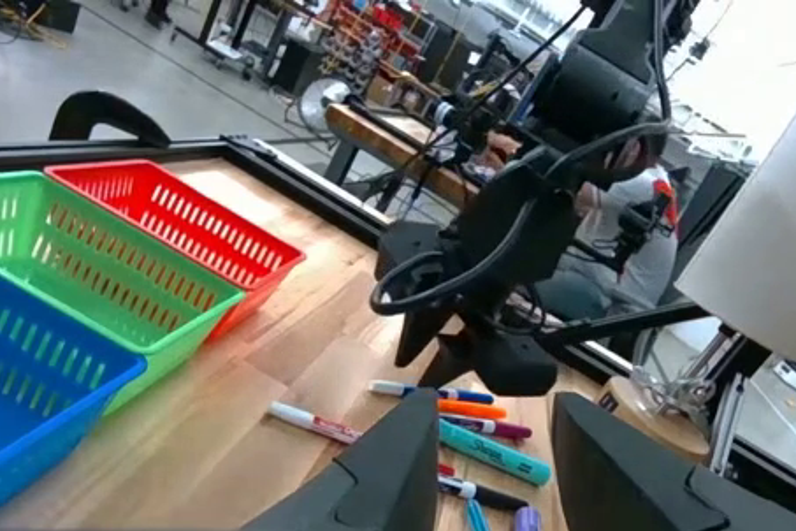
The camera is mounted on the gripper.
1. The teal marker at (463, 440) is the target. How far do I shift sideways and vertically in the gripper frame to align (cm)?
left by 0.4 cm; down by 18.5 cm
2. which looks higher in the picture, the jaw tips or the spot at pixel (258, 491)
the jaw tips
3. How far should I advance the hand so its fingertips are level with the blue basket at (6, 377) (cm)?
14.6 cm
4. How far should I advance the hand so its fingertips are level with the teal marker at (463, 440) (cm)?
29.2 cm
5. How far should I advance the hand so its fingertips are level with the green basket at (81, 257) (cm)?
25.9 cm
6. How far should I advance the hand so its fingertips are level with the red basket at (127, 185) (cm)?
35.6 cm
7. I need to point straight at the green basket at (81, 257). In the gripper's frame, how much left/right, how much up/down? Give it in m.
left by 0.251 m; down by 0.030 m
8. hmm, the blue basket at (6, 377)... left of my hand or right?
left
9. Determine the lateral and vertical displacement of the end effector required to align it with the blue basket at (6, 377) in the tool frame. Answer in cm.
left by 22.4 cm; down by 6.1 cm
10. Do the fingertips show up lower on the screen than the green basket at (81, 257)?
yes
